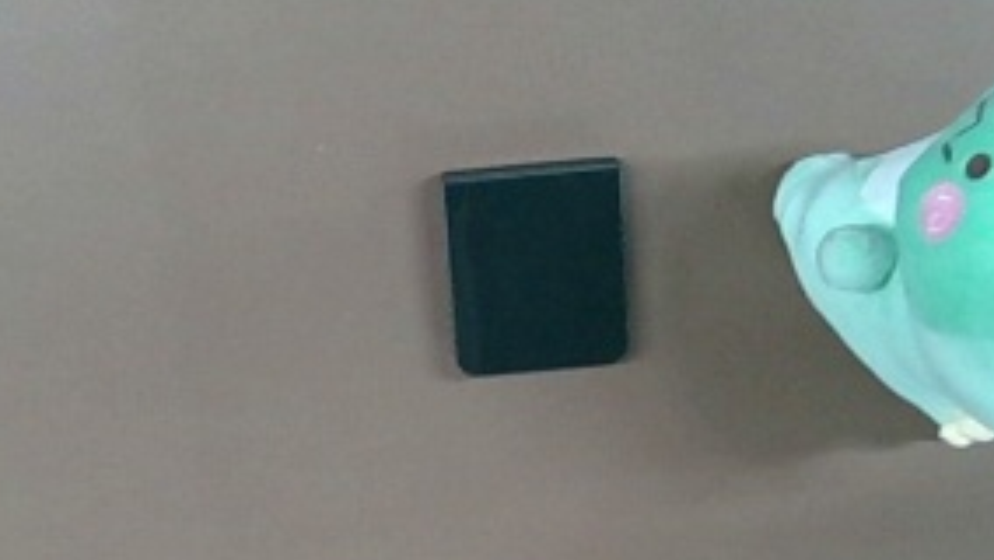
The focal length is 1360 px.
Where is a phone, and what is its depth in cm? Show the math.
Pixel: (533, 267)
Edges: (531, 166), (547, 372)
Size in pixels = sqrt((547 - 531)**2 + (372 - 166)**2) = 207 px
Physical size ~ 8.4 cm
Depth = focal length * physical size / size in pixels = 1360 * 8.4 / 207 = 55.2 cm
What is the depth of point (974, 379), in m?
0.412
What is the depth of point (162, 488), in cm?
59.6
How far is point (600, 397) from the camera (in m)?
0.576
